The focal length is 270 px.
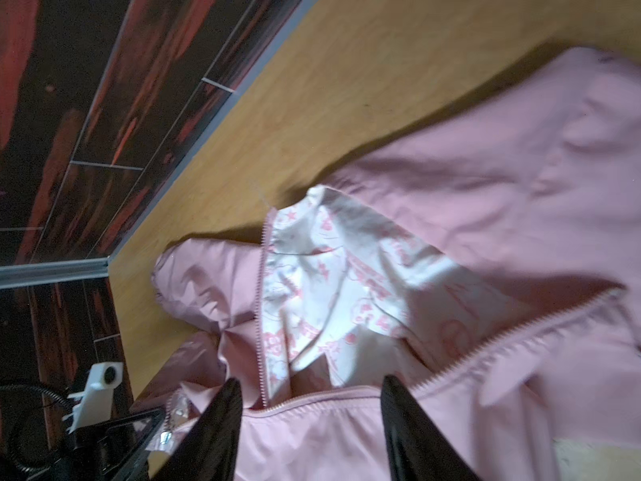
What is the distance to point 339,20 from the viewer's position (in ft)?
1.003

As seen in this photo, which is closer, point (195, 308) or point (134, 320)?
point (195, 308)

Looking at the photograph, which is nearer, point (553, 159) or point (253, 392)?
point (553, 159)

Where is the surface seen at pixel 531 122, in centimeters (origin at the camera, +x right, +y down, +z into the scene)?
(15.4, -8.2, 20.5)

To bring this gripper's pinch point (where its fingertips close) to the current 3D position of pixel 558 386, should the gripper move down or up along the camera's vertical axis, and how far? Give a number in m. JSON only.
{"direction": "down", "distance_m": 0.051}

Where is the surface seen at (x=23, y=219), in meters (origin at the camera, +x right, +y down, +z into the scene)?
(-0.567, -0.038, 0.484)

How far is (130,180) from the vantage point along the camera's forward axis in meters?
0.514

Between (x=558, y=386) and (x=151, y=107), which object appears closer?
(x=558, y=386)

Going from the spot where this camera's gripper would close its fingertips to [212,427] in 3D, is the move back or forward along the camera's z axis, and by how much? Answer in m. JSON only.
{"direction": "back", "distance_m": 0.021}

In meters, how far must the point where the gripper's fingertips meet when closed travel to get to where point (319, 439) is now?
0.235

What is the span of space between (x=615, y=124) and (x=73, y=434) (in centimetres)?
55.1

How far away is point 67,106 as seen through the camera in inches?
13.16

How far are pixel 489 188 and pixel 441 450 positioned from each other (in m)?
0.205

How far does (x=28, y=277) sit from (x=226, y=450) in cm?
91.8

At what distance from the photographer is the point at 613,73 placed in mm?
180

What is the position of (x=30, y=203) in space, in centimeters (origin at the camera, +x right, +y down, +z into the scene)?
(-52.0, -6.2, 45.5)

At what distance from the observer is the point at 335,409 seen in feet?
0.909

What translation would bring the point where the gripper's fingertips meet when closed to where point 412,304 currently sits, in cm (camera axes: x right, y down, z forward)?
(8.9, 0.5, 15.6)

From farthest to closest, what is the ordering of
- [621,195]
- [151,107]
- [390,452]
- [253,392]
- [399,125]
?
[151,107] > [253,392] > [399,125] > [621,195] > [390,452]

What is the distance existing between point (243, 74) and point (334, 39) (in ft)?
0.525

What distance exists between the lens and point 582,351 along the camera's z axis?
0.197m

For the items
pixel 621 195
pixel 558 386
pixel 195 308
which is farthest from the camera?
pixel 195 308

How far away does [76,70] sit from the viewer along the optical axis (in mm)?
302

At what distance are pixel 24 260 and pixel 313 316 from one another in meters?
0.778

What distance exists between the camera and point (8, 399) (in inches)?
22.17

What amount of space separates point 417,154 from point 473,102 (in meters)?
0.061

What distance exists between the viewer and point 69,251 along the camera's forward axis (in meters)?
0.659
